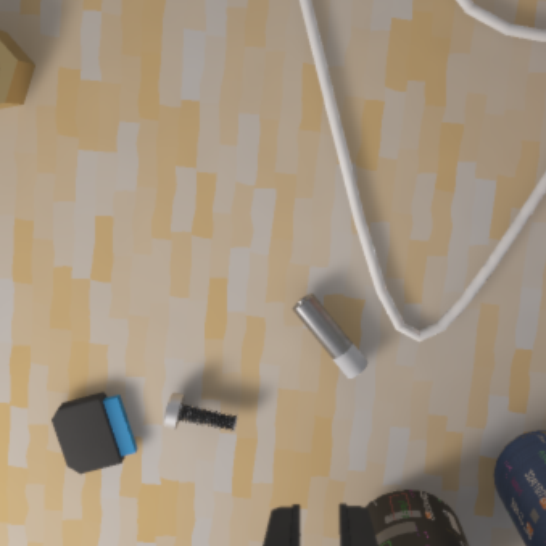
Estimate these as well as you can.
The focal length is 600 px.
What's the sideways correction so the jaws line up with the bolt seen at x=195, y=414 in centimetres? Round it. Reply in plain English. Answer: Laterally, the bolt seen at x=195, y=414 lies away from the gripper tips by 7 centimeters to the left.
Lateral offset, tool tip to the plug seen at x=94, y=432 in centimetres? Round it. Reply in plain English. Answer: The off-center distance of the plug seen at x=94, y=432 from the gripper centerline is 12 centimeters to the left.
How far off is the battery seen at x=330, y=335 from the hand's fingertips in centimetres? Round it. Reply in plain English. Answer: The Euclidean distance from the gripper fingertips to the battery seen at x=330, y=335 is 23 centimeters.
